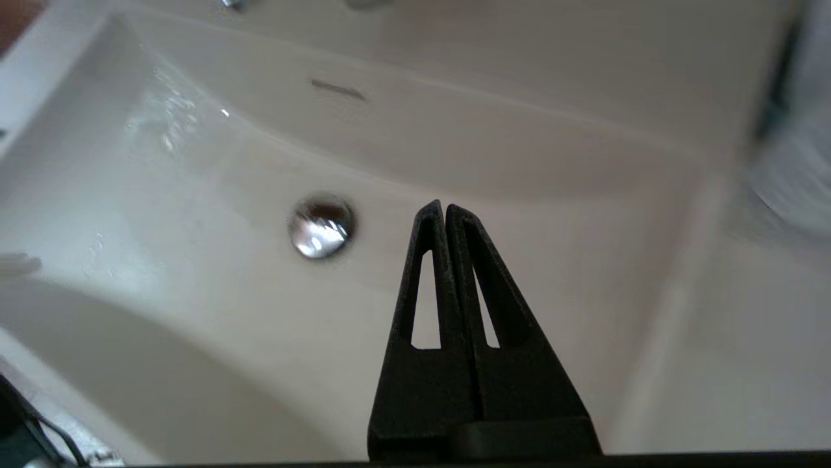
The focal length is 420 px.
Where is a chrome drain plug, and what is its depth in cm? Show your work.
Pixel: (321, 223)
Opposite edges: (292, 243), (349, 206)
Size in pixels = √((349 - 292)² + (243 - 206)²) = 68 px
Physical size ≈ 6.6 cm
Depth = focal length · physical size / size in pixels = 420 · 6.6 / 68 = 40.8 cm
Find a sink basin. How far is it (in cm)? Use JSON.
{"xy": [203, 340], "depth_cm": 38.7}
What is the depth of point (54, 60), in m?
0.553
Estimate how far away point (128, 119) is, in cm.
47.4
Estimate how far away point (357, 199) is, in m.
0.411
